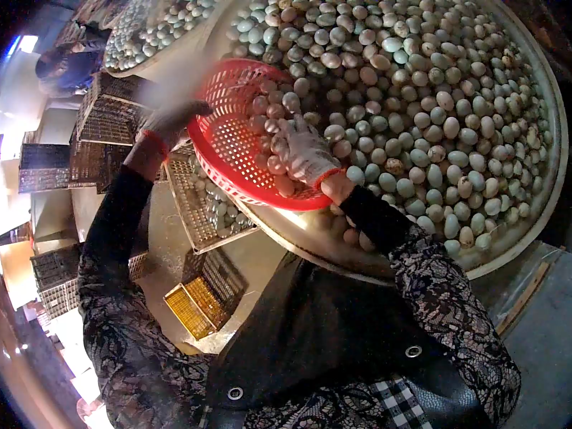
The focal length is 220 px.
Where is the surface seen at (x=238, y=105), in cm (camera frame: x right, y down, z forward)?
(-12.5, -28.2, 50.6)

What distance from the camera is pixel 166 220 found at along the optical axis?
1.570 meters

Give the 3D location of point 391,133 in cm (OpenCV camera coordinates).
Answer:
(24.6, -19.2, 44.8)

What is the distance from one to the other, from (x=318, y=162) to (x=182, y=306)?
1.629 m

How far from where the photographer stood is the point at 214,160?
43.1 centimetres

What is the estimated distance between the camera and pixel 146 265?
65.02 inches

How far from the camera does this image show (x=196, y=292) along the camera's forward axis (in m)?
1.456

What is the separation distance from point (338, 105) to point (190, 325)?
1740 mm

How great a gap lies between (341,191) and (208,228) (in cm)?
69.5

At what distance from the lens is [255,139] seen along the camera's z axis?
508mm

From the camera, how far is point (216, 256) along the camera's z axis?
1.487 metres

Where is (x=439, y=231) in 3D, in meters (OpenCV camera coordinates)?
(0.337, 0.035, 0.396)

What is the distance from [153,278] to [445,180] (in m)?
2.143

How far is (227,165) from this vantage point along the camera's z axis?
44.3cm

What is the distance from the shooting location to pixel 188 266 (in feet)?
5.038

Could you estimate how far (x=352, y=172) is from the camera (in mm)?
449
